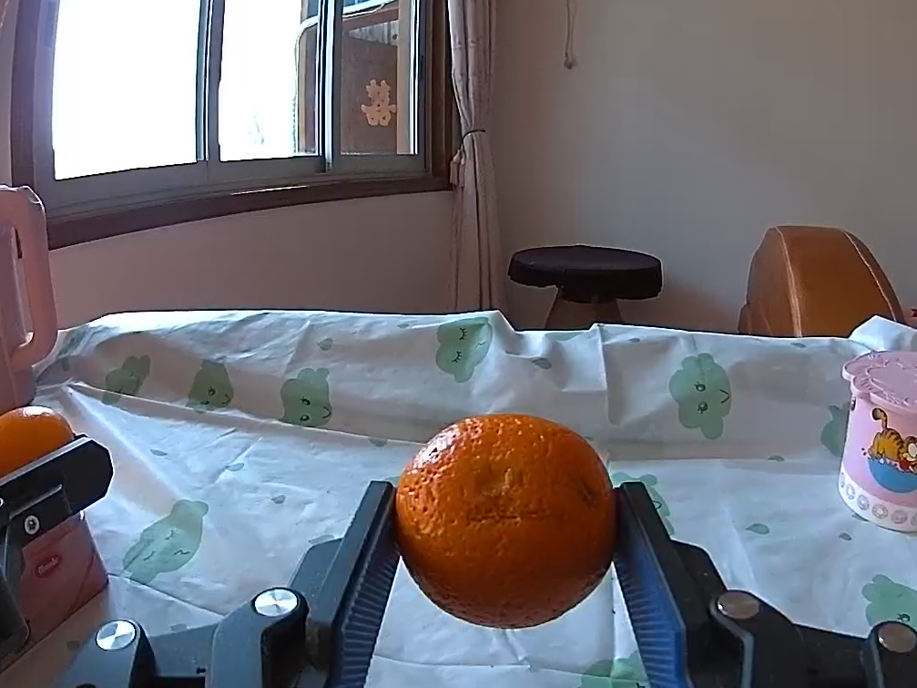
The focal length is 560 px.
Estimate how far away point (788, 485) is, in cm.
31.4
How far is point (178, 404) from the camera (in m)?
0.400
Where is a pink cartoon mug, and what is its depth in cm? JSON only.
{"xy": [916, 412], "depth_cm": 23.4}
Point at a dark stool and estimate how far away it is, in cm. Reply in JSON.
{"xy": [593, 276], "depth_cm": 196.2}
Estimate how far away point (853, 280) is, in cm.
108.5
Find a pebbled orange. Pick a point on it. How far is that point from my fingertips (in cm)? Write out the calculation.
Where the fingertips would meet: at (505, 505), depth ≈ 12.9 cm
Pebbled orange: at (506, 502), depth ≈ 9.8 cm
Ahead = object depth - fingertip depth = 9.8 - 12.9 = -3.1 cm
Right of the fingertips ≈ 0.0 cm
Down from the fingertips ≈ -0.9 cm
Total distance = √(ahead² + right² + down²) = √((-3.1)² + 0.0² + (-0.9)²) = 3.2 cm
